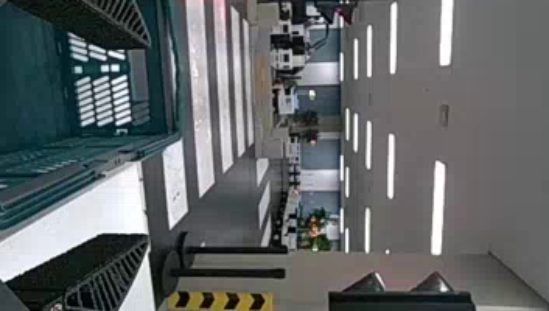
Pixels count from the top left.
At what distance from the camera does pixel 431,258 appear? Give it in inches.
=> ~118.8 inches.
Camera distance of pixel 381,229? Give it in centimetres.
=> ~727.0 centimetres.
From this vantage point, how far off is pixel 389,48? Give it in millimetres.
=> ~6383 millimetres.
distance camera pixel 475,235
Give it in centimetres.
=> ~330.1 centimetres.
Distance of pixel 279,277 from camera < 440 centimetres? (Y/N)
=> Y.
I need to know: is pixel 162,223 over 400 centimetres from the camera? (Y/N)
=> N.
